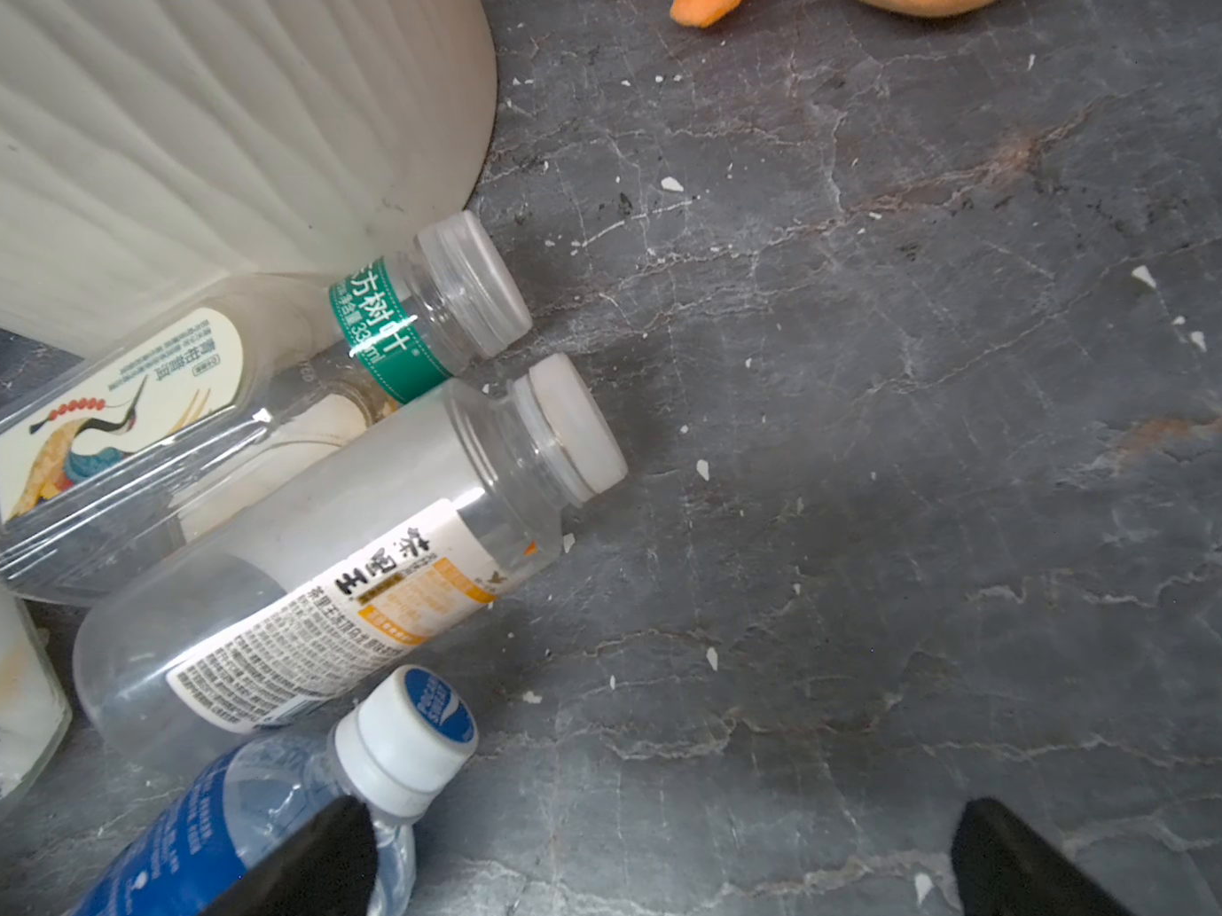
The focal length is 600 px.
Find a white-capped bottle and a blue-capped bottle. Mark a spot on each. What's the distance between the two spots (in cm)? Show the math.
White-capped bottle: pixel (406, 532), depth ≈ 14.9 cm
Blue-capped bottle: pixel (400, 746), depth ≈ 14.7 cm
Gap in the image plane ≈ 4.9 cm
Depth gap = 14.9 − 14.7 = 0.2 cm
Distance = √(gap in the image plane² + depth gap²) = √(4.9² + 0.2²) = 4.9 cm
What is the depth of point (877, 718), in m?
0.174
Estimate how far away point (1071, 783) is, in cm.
16.3
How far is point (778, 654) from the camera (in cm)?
18.2
